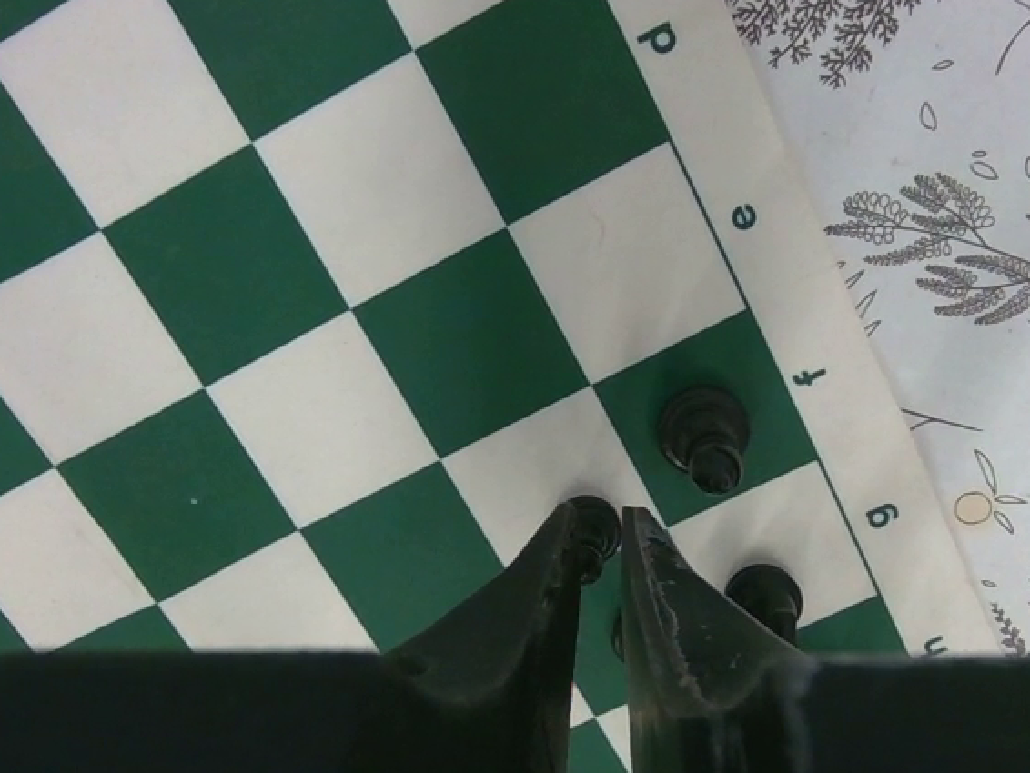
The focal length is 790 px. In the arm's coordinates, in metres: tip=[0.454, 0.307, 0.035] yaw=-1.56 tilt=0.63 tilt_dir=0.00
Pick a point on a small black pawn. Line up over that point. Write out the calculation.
Small black pawn: at (703, 424)
Going straight down, the gripper lands at: (602, 480)
Gap right in the picture ≈ 0.020 m
Gap up in the picture ≈ 0.016 m
Picture right, in the arm's axes = (cos(yaw), sin(yaw)) = (cos(-1.56), sin(-1.56)) = (0.011, -1.000)
Picture up, in the arm's axes = (-sin(yaw), cos(yaw)) = (1.000, 0.011)
Move = gap right × picture right + gap up × picture up = 0.020 × (0.011, -1.000) + 0.016 × (1.000, 0.011) = (0.016, -0.020) m
Target = tip + move = (0.454, 0.307) + (0.016, -0.020) = (0.470, 0.287) m
Distance to move = √(0.016² + (-0.020)²) = 0.026 m
Lined up before moving (within 0.02 m)? 0.026 ≥ 0.02, so no
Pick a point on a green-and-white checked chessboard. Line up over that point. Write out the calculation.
Green-and-white checked chessboard: at (306, 248)
Going straight down, the gripper lands at: (602, 480)
Gap right in the picture ≈ -0.059 m
Gap up in the picture ≈ 0.051 m
Picture right, in the arm's axes = (cos(yaw), sin(yaw)) = (cos(-1.56), sin(-1.56)) = (0.011, -1.000)
Picture up, in the arm's axes = (-sin(yaw), cos(yaw)) = (1.000, 0.011)
Move = gap right × picture right + gap up × picture up = -0.059 × (0.011, -1.000) + 0.051 × (1.000, 0.011) = (0.050, 0.060) m
Target = tip + move = (0.454, 0.307) + (0.050, 0.060) = (0.504, 0.367) m
Distance to move = √(0.050² + 0.060²) = 0.078 m
Lined up before moving (within 0.02 m)? 0.078 ≥ 0.02, so no
